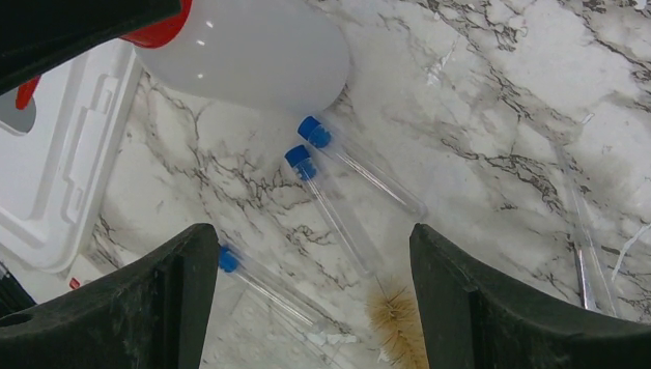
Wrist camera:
Input: distance from camera to the spot at [274, 338]? I need it in mm.
Output: 286
Input: What distance separates the spot at [514, 27] from the camera? I need it in mm.
Output: 221
Input: Check whether the distance from the camera to the spot at [52, 220] exceeds 500 millimeters.
Output: no
Input: does the spot at [188, 77] exceed 100 millimeters in distance from the camera
Output: yes
Input: I want to know how far the spot at [322, 49] is from the camera. I need it in mm.
Output: 221
Input: Work out how far the spot at [27, 137] is from the camera's viewpoint. I need it in mm.
Output: 321
Input: Let me know whether the spot at [52, 264] is farther from the camera than 600 millimeters.
Output: no
Input: Estimate the distance that separates the spot at [274, 338] and the spot at [52, 220]. I need it in mm.
Output: 183
